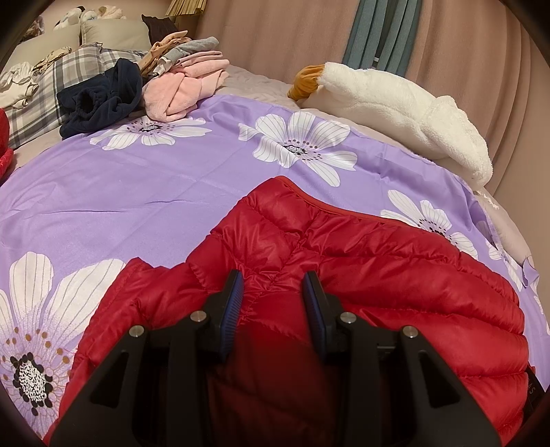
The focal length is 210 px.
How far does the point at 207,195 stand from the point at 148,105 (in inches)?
13.00

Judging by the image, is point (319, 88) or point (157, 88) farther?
point (319, 88)

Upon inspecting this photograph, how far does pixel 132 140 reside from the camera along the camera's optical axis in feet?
0.887

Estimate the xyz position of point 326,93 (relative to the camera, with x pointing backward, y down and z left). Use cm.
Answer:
(-41.9, -31.9, -11.9)

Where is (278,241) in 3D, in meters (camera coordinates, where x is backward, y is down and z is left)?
(-0.132, 0.008, -0.001)

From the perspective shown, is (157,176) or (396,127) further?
(396,127)

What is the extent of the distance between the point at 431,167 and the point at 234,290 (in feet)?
1.345

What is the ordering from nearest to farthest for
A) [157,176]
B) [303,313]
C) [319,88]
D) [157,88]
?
[303,313], [157,176], [157,88], [319,88]

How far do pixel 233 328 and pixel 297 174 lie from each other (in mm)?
214

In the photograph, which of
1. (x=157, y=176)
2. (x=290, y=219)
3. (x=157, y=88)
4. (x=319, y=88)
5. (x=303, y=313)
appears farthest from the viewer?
(x=319, y=88)

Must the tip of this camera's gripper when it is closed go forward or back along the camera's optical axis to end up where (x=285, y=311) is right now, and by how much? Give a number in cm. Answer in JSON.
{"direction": "back", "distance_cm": 3.1}

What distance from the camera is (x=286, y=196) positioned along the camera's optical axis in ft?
0.496

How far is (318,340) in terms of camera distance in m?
0.076

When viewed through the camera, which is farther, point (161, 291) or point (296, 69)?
point (296, 69)

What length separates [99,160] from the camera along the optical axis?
0.216 meters

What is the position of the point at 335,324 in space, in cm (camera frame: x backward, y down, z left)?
(-7.5, 3.7, -2.3)

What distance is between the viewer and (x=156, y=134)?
308 mm

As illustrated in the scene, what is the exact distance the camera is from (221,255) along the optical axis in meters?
0.123

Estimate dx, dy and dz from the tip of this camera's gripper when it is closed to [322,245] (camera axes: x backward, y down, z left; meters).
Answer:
(-0.005, -0.024, -0.030)

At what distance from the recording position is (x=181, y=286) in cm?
10.5

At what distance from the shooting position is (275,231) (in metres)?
0.137

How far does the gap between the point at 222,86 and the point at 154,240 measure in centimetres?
52.5

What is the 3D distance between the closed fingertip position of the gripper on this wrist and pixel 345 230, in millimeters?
58

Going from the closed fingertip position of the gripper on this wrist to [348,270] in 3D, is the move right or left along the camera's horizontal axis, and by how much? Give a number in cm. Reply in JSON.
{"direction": "right", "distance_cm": 4.3}

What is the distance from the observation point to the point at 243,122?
37.8 cm

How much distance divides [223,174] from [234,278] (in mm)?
174

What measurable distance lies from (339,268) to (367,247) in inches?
0.94
